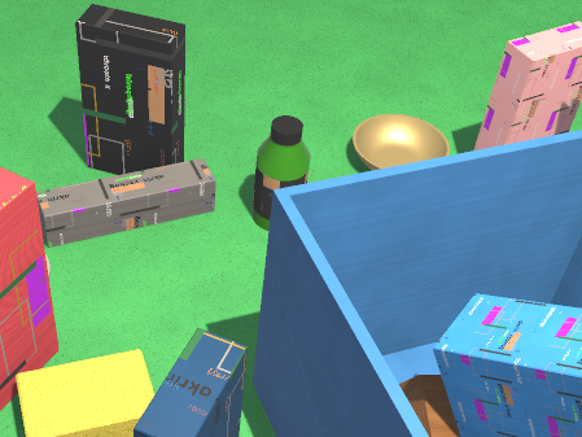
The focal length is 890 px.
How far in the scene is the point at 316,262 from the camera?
0.572 metres

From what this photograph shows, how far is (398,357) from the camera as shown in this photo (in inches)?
31.54

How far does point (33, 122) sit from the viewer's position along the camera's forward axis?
3.297 feet

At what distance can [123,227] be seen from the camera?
0.886m

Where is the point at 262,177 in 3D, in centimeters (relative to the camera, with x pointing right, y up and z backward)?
(-2.8, 4.0, -87.1)

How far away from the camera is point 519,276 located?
0.796 meters

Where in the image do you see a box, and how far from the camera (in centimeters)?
(131,90), 87.2 centimeters

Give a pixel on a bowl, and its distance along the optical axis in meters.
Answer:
(398, 140), 1.030 meters

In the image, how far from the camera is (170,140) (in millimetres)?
900

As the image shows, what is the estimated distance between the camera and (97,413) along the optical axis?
26.95 inches

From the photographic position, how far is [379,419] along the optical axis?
1.706ft
